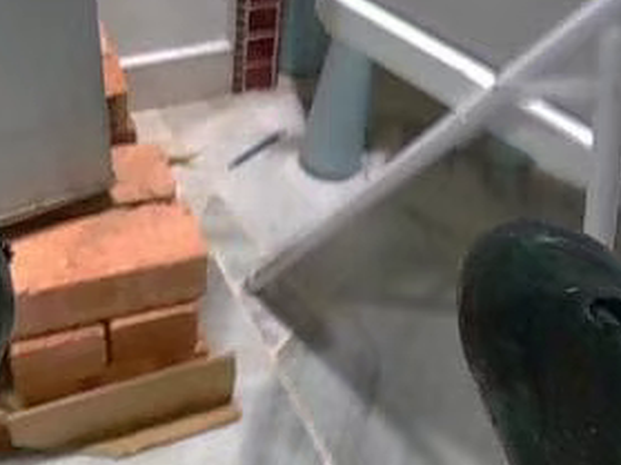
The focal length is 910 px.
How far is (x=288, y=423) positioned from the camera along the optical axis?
93.7 centimetres

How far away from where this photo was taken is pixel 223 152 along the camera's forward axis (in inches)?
48.66

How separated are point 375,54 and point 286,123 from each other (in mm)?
513

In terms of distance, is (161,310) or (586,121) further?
(161,310)

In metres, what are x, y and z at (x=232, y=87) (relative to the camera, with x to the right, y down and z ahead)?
(-0.115, -0.212, 1.324)

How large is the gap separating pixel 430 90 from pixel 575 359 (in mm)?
685

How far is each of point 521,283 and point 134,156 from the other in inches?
33.88

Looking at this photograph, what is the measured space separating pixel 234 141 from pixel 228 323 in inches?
12.86

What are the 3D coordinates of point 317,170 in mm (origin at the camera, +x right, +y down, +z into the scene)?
(6, -82, 1215)

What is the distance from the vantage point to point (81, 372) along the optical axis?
2.842ft

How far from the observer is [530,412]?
0.091m

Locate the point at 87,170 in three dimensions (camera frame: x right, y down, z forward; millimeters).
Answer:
(-209, -58, 832)

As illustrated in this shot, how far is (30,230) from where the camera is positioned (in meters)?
0.849

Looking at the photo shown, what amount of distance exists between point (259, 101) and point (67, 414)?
615 mm

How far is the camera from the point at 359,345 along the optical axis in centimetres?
101.5

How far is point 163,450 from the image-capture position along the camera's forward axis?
2.954 feet

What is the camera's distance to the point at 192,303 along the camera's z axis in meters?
0.874

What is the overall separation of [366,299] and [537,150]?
0.412 meters

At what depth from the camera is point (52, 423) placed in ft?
2.817
